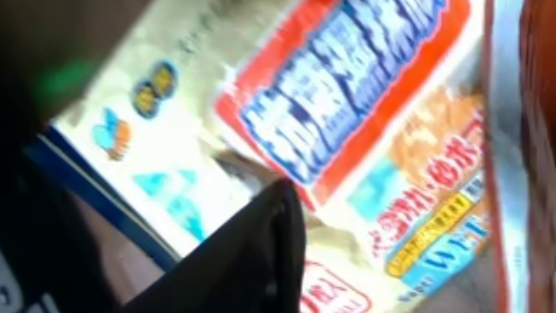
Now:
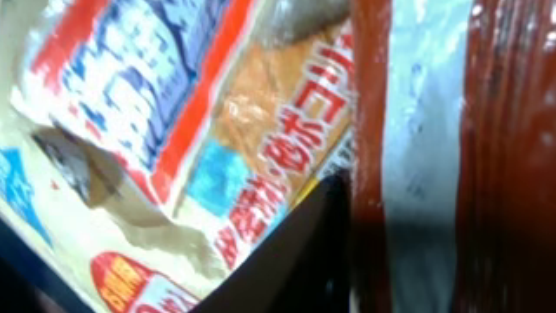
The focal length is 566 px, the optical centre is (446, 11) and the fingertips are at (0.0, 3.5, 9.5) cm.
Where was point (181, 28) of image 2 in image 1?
[347, 77]
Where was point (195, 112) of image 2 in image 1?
[365, 139]
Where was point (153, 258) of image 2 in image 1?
[312, 251]
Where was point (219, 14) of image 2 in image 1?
[396, 70]
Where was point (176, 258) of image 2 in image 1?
[332, 251]
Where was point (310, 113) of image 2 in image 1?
[470, 142]
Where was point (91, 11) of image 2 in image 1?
[271, 63]
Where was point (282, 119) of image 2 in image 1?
[448, 145]
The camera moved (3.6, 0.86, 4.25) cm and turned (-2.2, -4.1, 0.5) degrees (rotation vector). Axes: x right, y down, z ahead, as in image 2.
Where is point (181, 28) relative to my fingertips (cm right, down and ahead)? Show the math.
Same point in image 1: (347, 77)
Lens distortion: small
With the camera's turn undone = (347, 77) rotated by (2.2, 4.1, -0.5) degrees = (389, 55)
Shift in x = 389 − 181 = 208 px
Pixels from centre = 389 − 446 = -57 px
Depth = (focal length × move right − pixels from centre × move ahead) / shift = (566 × 3.6 − (-57) × 4.25) / 208 = (2037.6 − (-242.25)) / 208 = 2279.85 / 208 = 11.0 cm
Right of the camera = (x − centre x) × depth / focal length = (181 − 446) × 11.0 / 566 = -5.2 cm
Down from the camera = (y − centre y) × depth / focal length = (28 − 11) × 11.0 / 566 = 0.3 cm
From the fingertips = (right, down, depth) − fingertips = (-5.2, 0.3, 11.0) − (0.0, 3.5, 9.5) = (-5.2, -3.2, 1.5) cm
Between the fingers? no
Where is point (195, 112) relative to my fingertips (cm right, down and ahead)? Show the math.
Same point in image 1: (365, 139)
Lens distortion: small
With the camera's turn undone = (365, 139) rotated by (2.2, 4.1, -0.5) degrees = (407, 116)
Shift in x = 407 − 195 = 212 px
Pixels from centre = 407 − 446 = -39 px
Depth = (focal length × move right − pixels from centre × move ahead) / shift = (566 × 3.6 − (-39) × 4.25) / 212 = (2037.6 − (-165.75)) / 212 = 2203.35 / 212 = 10.4 cm
Right of the camera = (x − centre x) × depth / focal length = (195 − 446) × 10.4 / 566 = -4.6 cm
Down from the camera = (y − centre y) × depth / focal length = (112 − 11) × 10.4 / 566 = 1.9 cm
From the fingertips = (right, down, depth) − fingertips = (-4.6, 1.9, 10.4) − (0.0, 3.5, 9.5) = (-4.6, -1.6, 0.9) cm
Between the fingers? maybe
